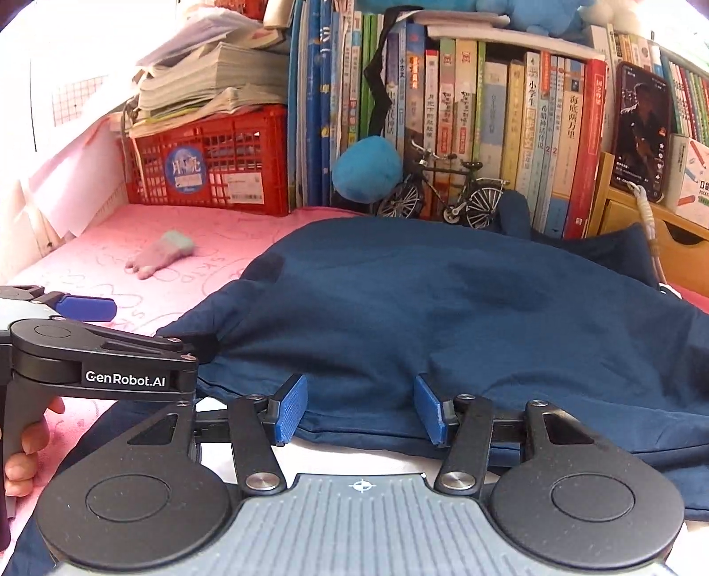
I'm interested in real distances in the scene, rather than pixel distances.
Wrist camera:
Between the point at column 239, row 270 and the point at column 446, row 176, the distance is 24.4cm.
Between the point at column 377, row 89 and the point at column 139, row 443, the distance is 35.8cm.
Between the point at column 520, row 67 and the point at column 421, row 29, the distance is 11.7cm.
